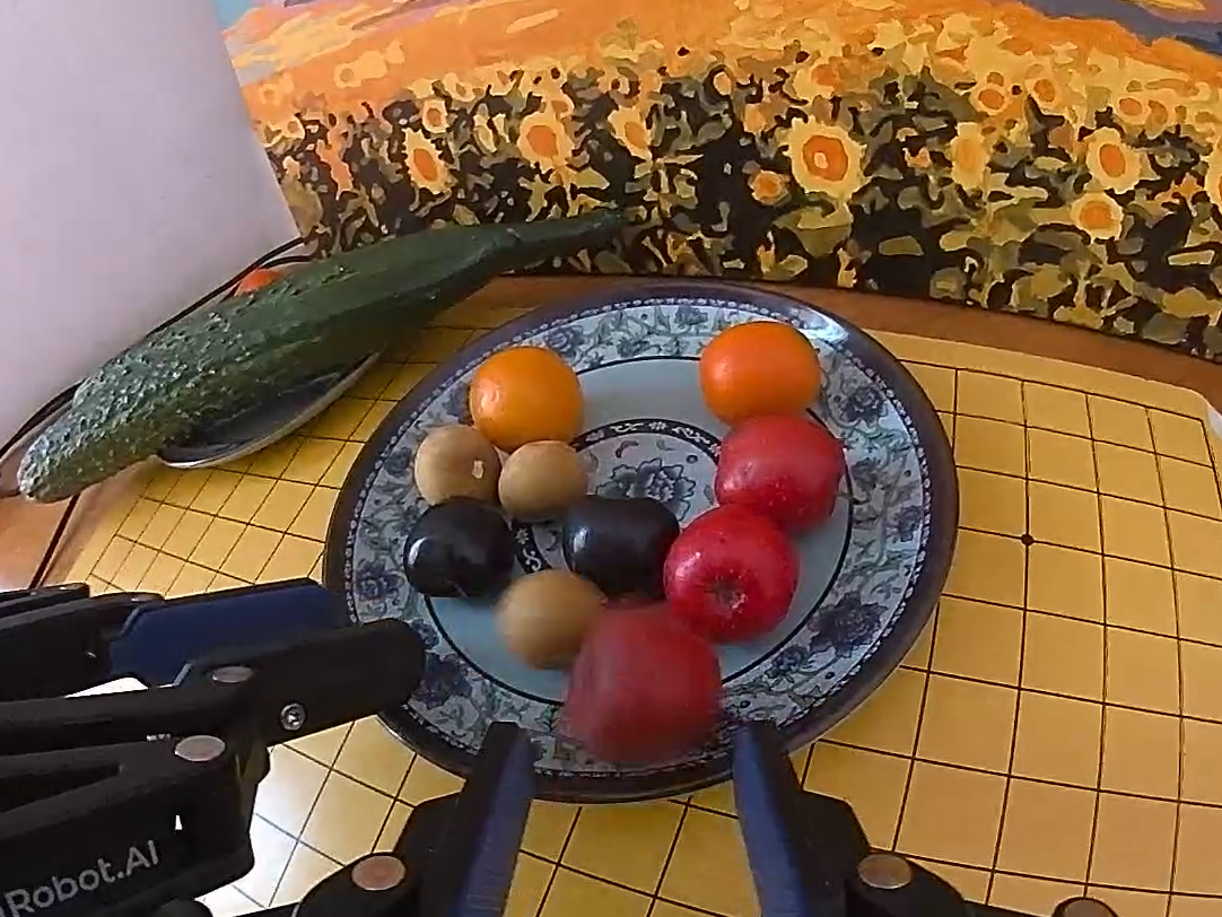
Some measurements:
After a left-right flip of the image, is the red apple at (642, 680) to the right or left of the long green bitter gourd at (297, 335)? Answer in JSON. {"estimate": "left"}
Does nudging the long green bitter gourd at (297, 335) toward the left edge of the picture mean closing in on the red apple at (642, 680) sideways? Answer in JSON. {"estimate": "no"}
Suppose the picture is drawn on a screen starting at its bottom row. Which shows up first, the red apple at (642, 680) or the long green bitter gourd at (297, 335)? Answer in JSON. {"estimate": "the red apple"}
If the gripper traveled in a straight line from the camera to each object, which trip would be shorter, the long green bitter gourd at (297, 335) or the red apple at (642, 680)? Answer in JSON. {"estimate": "the red apple"}
